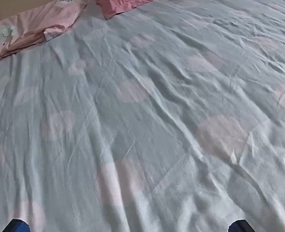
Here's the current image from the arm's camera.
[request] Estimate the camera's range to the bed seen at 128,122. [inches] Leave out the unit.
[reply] 14.4
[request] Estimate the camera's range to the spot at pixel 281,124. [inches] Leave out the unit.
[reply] 11.6
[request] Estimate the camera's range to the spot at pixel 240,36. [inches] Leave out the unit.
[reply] 19.1
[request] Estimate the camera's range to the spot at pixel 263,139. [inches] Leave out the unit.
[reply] 11.2
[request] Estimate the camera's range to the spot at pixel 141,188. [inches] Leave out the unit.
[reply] 10.9
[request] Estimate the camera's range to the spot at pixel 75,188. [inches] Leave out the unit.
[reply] 11.7
